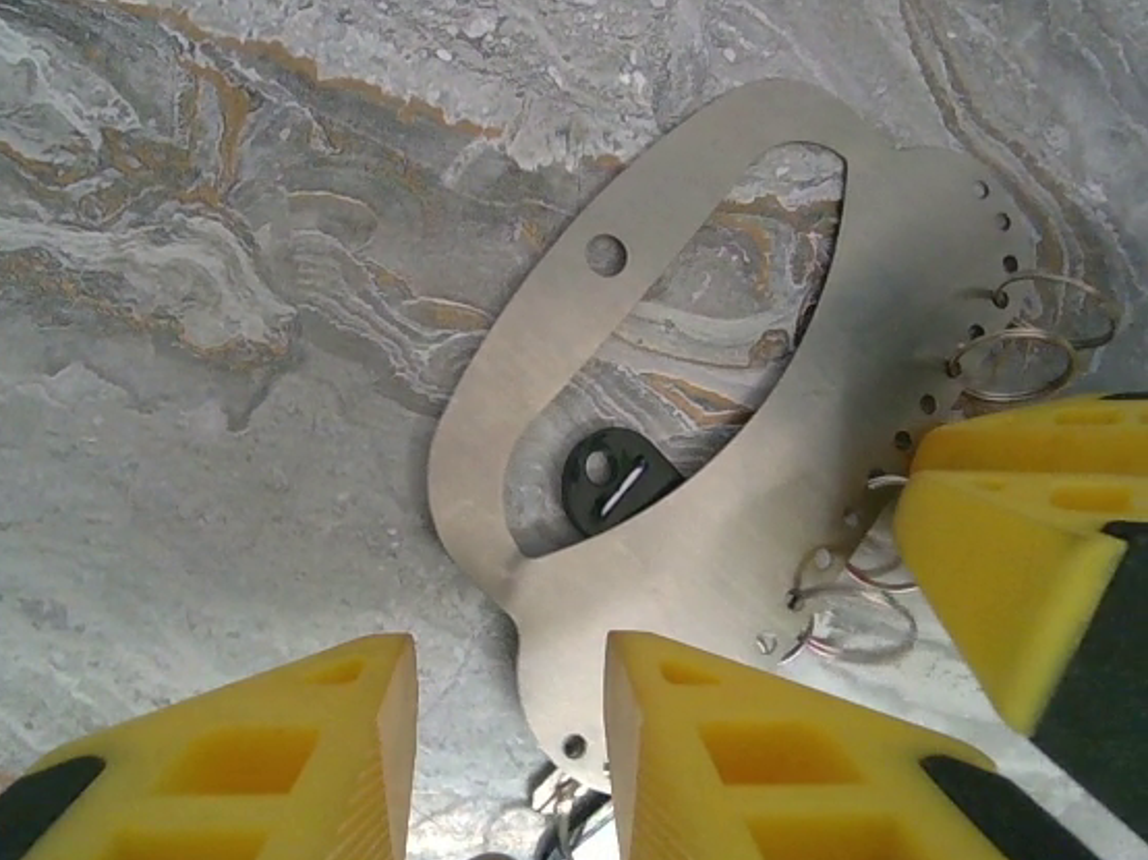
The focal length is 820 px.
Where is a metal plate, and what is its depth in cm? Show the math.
Location: (697, 570)
Edges: (518, 669), (879, 133)
Apparent span = sqrt((879 - 518)^2 + (669 - 133)^2) = 646 px
Real span: about 13.3 cm
Distance = focal length * real span / apparent span = 820 * 13.3 / 646 = 16.9 cm
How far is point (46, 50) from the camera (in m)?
0.138
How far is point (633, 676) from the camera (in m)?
0.078
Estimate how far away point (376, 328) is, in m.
0.147
